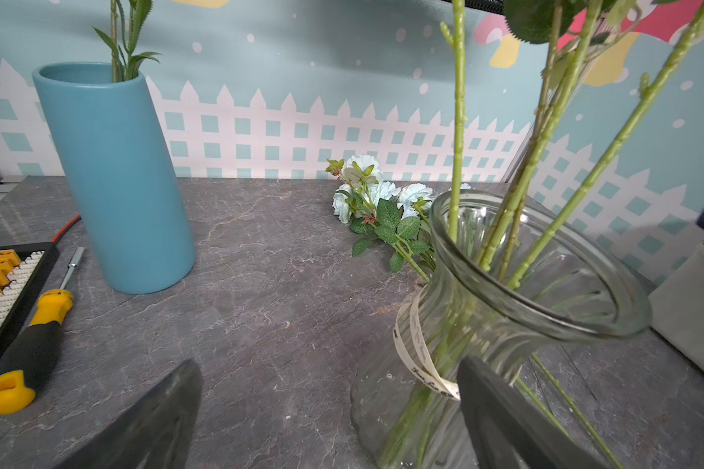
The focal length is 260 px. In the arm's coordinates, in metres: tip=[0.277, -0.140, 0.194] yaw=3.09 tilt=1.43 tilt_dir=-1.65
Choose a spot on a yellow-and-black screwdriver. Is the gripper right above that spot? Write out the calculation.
Yellow-and-black screwdriver: pixel (31, 354)
Going straight down, the gripper lands: below the picture
Error right in the picture ≈ -0.231 m
Error up in the picture ≈ 0.076 m
Picture right, in the arm's axes = (cos(yaw), sin(yaw)) = (cos(3.09), sin(3.09)) = (-0.999, 0.052)
Picture up, in the arm's axes = (-sin(yaw), cos(yaw)) = (-0.052, -0.999)
Move = error right · picture right + error up · picture up = -0.231 · (-0.999, 0.052) + 0.076 · (-0.052, -0.999) = (0.227, -0.088) m
Goal = tip + move = (0.277, -0.140) + (0.227, -0.088) = (0.504, -0.228) m
Length of the move = √(0.227² + (-0.088)²) = 0.243 m
Lined up (within 0.02 m)? 0.243 ≥ 0.02, so no
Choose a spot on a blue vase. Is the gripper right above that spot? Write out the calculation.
Blue vase: pixel (100, 114)
Going straight down, the gripper lands: below the picture
Error right in the picture ≈ -0.180 m
Error up in the picture ≈ 0.165 m
Picture right, in the arm's axes = (cos(yaw), sin(yaw)) = (cos(3.09), sin(3.09)) = (-0.999, 0.052)
Picture up, in the arm's axes = (-sin(yaw), cos(yaw)) = (-0.052, -0.999)
Move = error right · picture right + error up · picture up = -0.180 · (-0.999, 0.052) + 0.165 · (-0.052, -0.999) = (0.171, -0.174) m
Goal = tip + move = (0.277, -0.140) + (0.171, -0.174) = (0.448, -0.314) m
Length of the move = √(0.171² + (-0.174)²) = 0.244 m
Lined up (within 0.02 m)? 0.244 ≥ 0.02, so no
